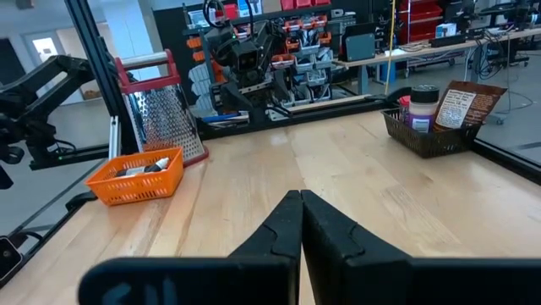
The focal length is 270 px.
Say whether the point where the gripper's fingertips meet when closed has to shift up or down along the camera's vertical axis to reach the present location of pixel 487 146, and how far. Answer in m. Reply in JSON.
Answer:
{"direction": "up", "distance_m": 0.029}

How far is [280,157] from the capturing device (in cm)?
57.8

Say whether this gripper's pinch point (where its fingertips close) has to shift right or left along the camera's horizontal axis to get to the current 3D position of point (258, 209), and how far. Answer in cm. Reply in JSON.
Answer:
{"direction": "left", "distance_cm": 3.1}

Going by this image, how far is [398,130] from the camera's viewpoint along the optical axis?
1.743ft

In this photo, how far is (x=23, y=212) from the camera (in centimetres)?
231.8

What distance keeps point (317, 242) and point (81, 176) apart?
11.283 feet

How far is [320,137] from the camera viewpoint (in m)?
0.643

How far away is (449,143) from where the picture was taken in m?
0.456

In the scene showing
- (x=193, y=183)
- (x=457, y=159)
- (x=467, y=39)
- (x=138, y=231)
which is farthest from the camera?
(x=467, y=39)

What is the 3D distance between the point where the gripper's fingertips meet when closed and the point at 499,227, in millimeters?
324

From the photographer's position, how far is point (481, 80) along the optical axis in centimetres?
273.4

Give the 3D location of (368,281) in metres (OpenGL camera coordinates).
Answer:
(0.016, -0.022, -0.046)

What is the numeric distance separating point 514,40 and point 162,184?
3.804 metres

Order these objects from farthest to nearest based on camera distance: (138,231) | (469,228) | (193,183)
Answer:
(193,183), (138,231), (469,228)

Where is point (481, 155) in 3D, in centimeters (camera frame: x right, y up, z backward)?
(35.0, -0.3, -45.3)

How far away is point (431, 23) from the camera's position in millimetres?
4252

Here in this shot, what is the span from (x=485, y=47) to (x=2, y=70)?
20.132ft

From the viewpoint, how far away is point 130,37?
376.7cm

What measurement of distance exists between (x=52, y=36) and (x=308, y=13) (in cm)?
405.9

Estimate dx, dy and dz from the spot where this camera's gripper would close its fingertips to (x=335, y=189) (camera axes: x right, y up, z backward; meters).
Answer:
(0.090, -0.038, -0.324)

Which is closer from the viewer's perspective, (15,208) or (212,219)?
(212,219)

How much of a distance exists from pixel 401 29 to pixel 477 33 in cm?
207.6

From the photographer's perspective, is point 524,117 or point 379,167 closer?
point 379,167

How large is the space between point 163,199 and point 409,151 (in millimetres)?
460

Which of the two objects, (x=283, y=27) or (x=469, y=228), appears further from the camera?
(x=283, y=27)

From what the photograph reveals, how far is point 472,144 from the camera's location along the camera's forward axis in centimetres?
46.6

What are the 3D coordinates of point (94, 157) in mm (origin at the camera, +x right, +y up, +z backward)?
(-489, -9, -747)
